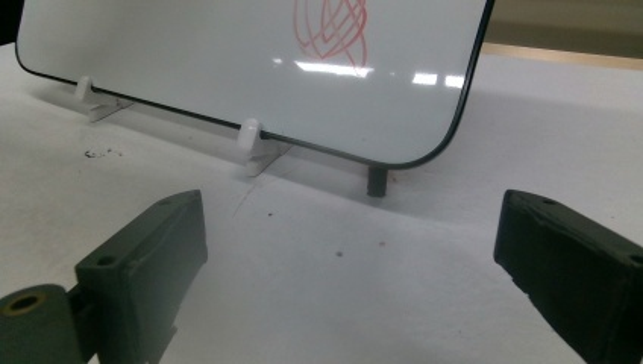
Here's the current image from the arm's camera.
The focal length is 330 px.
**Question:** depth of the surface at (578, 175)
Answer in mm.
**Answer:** 199 millimeters.

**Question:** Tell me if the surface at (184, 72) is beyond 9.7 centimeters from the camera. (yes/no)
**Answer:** Yes.

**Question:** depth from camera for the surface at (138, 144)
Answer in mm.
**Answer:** 243 millimeters.

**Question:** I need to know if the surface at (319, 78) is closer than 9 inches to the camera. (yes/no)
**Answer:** Yes.

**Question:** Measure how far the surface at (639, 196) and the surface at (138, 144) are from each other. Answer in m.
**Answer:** 0.321 meters.

